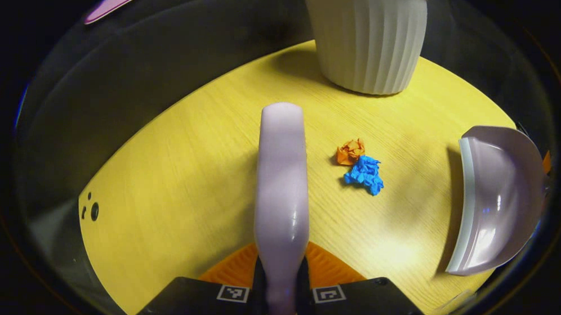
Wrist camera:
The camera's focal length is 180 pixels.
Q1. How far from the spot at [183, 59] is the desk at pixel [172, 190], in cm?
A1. Roughly 24.5 centimeters.

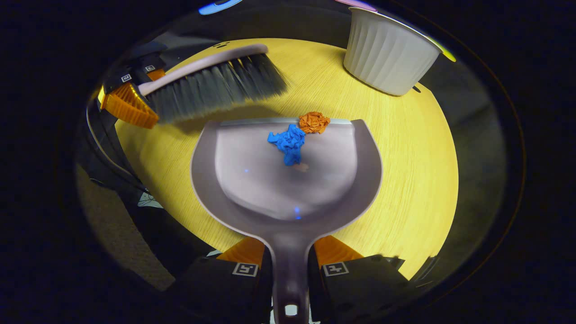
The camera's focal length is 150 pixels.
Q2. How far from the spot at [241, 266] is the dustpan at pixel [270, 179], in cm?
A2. Roughly 11.7 centimeters.

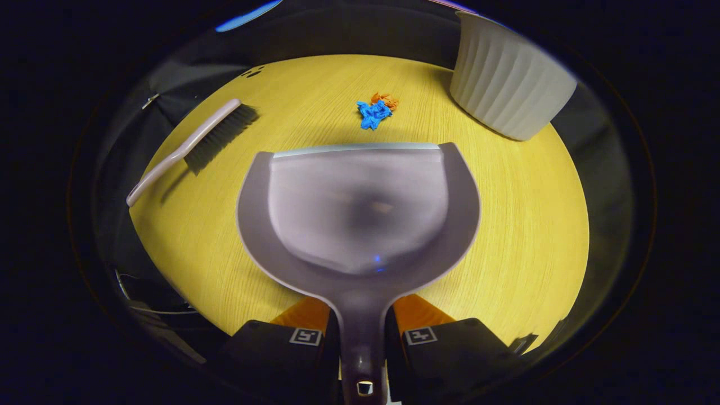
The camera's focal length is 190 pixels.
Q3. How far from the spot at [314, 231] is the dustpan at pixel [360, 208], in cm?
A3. Roughly 4.9 centimeters.

